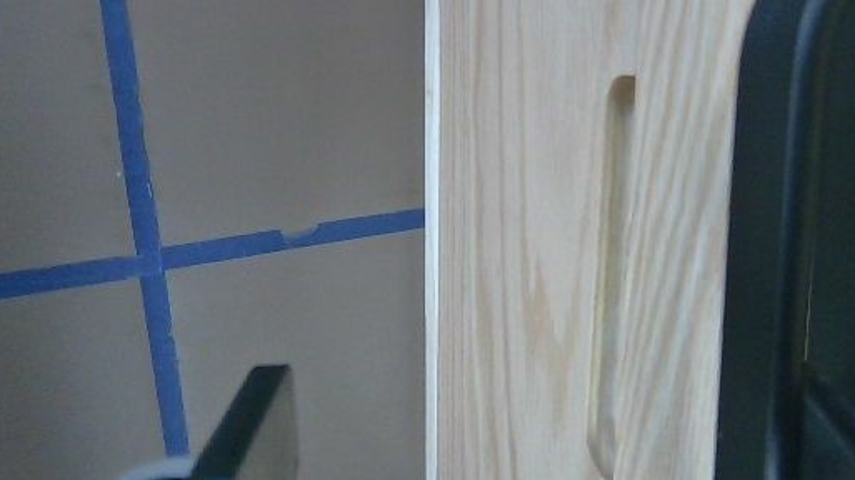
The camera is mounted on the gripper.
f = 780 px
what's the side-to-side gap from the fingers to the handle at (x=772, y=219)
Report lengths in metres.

Right by 0.038 m.

